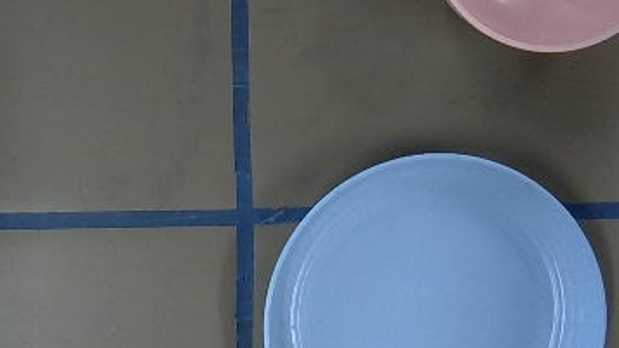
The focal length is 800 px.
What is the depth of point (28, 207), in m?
0.48
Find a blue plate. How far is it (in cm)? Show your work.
Pixel: (437, 301)
Endpoints: (265, 323), (605, 323)
Size in pixels = 605 − 265 = 340 px
Actual size ≈ 20.3 cm
Distance = focal length × actual size ÷ size in pixels = 800 × 20.3 ÷ 340 = 47.8 cm
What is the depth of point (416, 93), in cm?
48.2
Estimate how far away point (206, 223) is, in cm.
48.3
